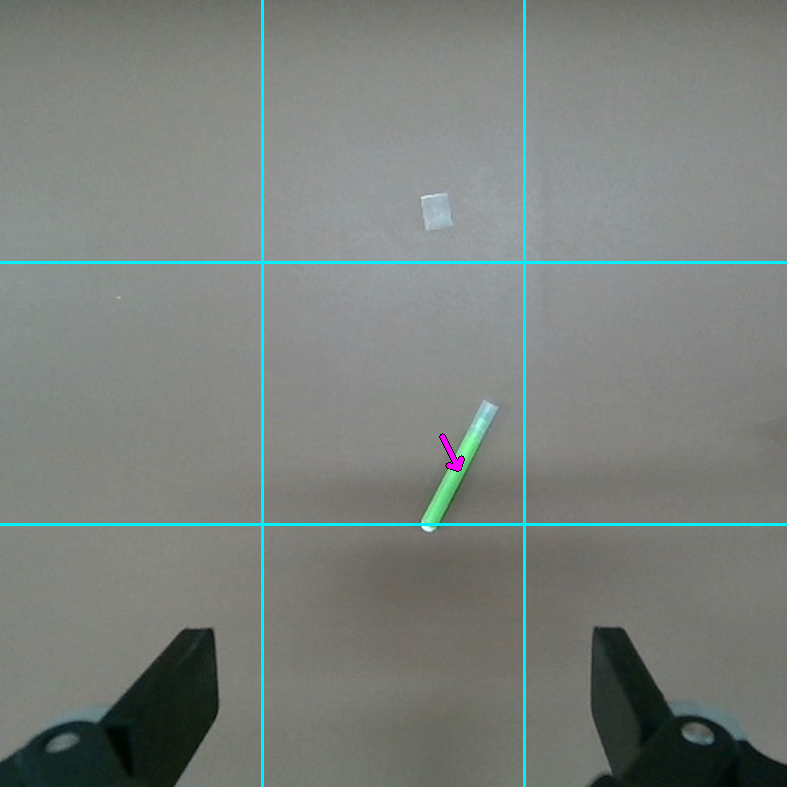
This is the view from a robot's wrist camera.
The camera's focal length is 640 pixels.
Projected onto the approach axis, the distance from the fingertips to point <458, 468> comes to 41 centimeters.
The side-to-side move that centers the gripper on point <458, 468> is 2 centimeters right.
